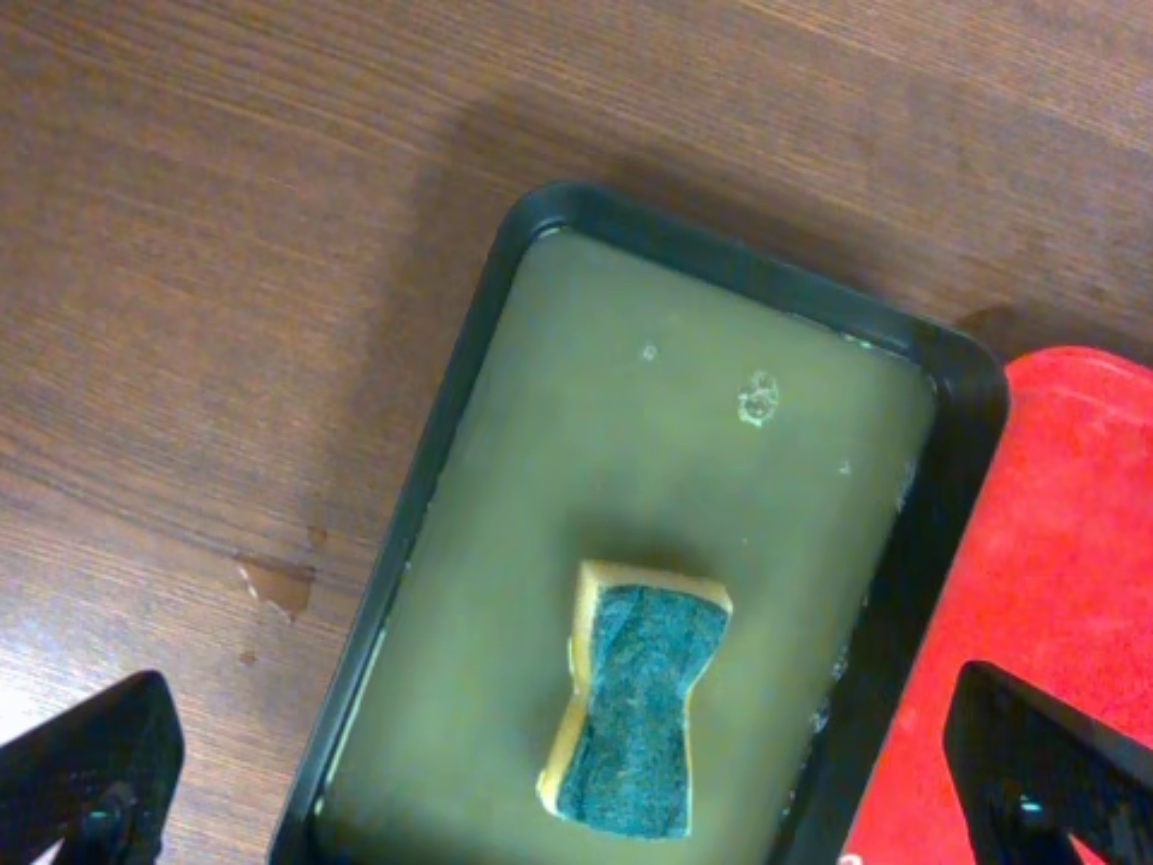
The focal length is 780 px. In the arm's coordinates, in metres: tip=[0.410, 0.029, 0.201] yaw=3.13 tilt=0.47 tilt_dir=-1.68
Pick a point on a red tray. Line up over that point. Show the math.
Red tray: at (1139, 587)
Going straight down, the gripper lands at: (540, 526)
Offset right in the image ≈ 0.246 m
Offset up in the image ≈ -0.025 m
Image right, in the arm's axes = (cos(yaw), sin(yaw)) = (cos(3.13), sin(3.13)) = (-1.000, 0.012)
Image up, in the arm's axes = (-sin(yaw), cos(yaw)) = (-0.012, -1.000)
Move = offset right × image right + offset up × image up = 0.246 × (-1.000, 0.012) + (-0.025) × (-0.012, -1.000) = (-0.246, 0.028) m
Target = tip + move = (0.410, 0.029) + (-0.246, 0.028) = (0.164, 0.057) m
Length of the move = √((-0.246)² + 0.028²) = 0.248 m
Lined up already (within 0.02 m)? 0.248 ≥ 0.02, so no
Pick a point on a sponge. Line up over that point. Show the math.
Sponge: at (649, 616)
Going straight down, the gripper lands at: (540, 526)
Offset right in the image ≈ 0.038 m
Offset up in the image ≈ -0.029 m
Image right, in the arm's axes = (cos(yaw), sin(yaw)) = (cos(3.13), sin(3.13)) = (-1.000, 0.012)
Image up, in the arm's axes = (-sin(yaw), cos(yaw)) = (-0.012, -1.000)
Move = offset right × image right + offset up × image up = 0.038 × (-1.000, 0.012) + (-0.029) × (-0.012, -1.000) = (-0.038, 0.029) m
Target = tip + move = (0.410, 0.029) + (-0.038, 0.029) = (0.372, 0.058) m
Length of the move = √((-0.038)² + 0.029²) = 0.048 m
Lined up already (within 0.02 m)? 0.048 ≥ 0.02, so no
